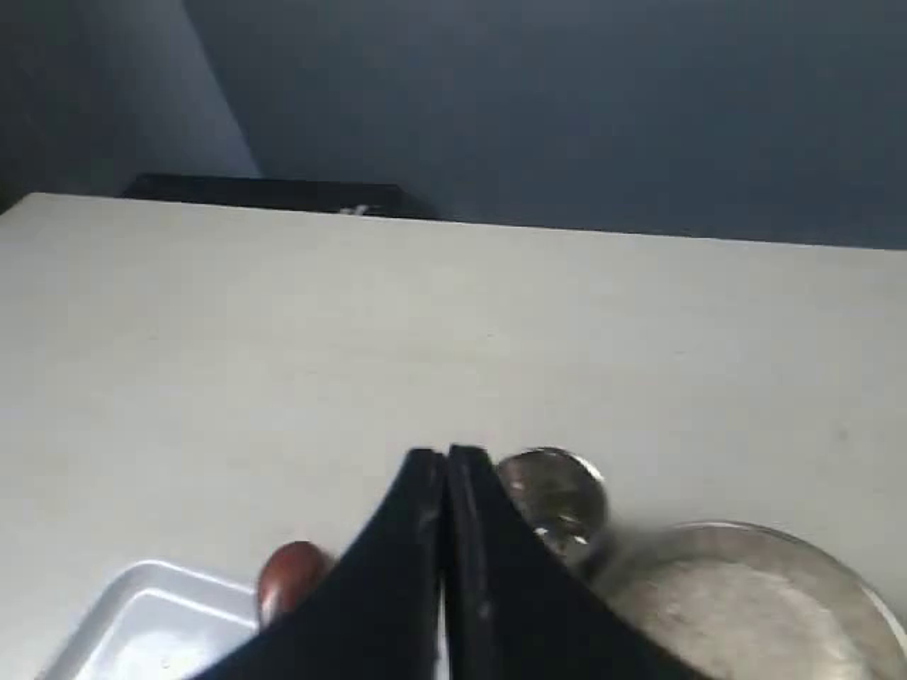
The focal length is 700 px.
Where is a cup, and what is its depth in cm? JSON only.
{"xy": [556, 496], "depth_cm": 37.4}
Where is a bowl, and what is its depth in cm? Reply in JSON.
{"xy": [737, 602], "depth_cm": 32.6}
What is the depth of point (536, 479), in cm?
37.8
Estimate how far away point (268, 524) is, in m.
0.47
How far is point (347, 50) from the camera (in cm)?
96.9
